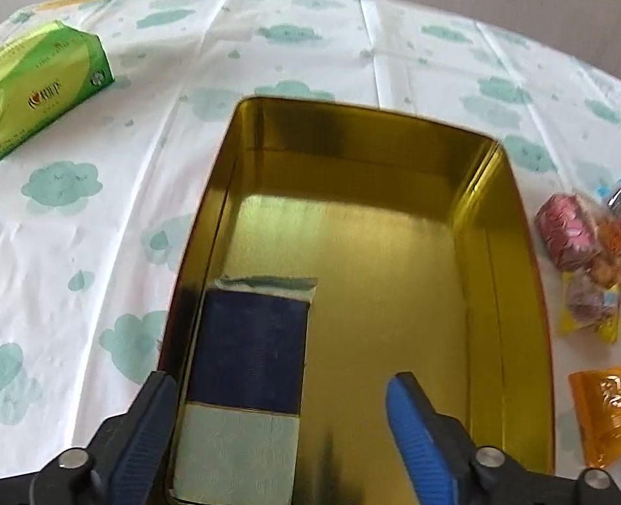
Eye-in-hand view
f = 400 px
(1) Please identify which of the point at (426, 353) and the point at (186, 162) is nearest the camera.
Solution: Going with the point at (426, 353).
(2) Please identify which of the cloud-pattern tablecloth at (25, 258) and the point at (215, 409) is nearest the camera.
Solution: Going with the point at (215, 409).
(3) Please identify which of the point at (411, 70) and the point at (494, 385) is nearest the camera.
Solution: Going with the point at (494, 385).
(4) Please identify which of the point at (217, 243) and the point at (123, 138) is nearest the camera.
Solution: Going with the point at (217, 243).
